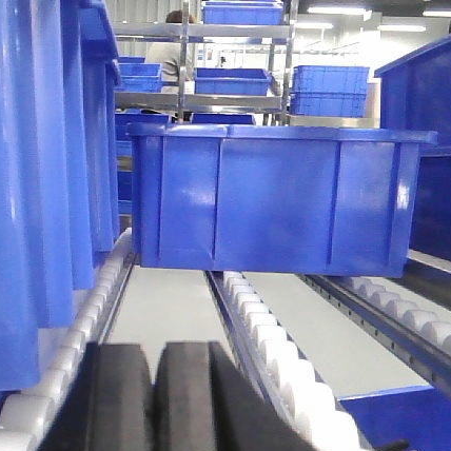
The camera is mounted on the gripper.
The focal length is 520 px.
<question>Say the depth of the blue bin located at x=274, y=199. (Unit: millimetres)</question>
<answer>620 millimetres</answer>
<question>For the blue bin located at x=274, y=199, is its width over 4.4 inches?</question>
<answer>Yes</answer>
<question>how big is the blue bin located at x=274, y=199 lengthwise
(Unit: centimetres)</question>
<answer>32.3 centimetres</answer>
